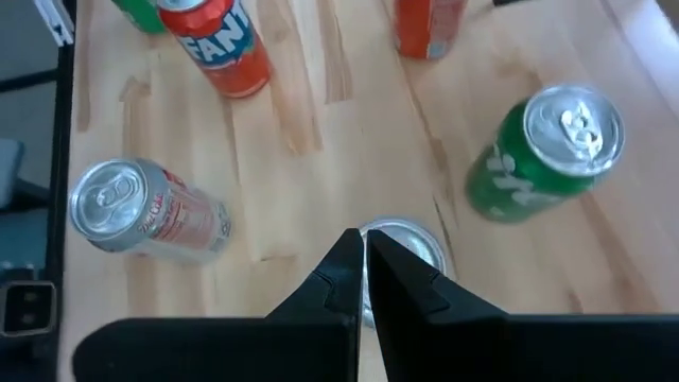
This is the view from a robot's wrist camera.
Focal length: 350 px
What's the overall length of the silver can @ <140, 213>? 11.9 centimetres
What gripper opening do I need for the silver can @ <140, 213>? 6.1 centimetres
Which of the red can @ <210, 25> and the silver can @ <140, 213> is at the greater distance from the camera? The red can
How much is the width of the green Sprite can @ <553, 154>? 6.2 centimetres
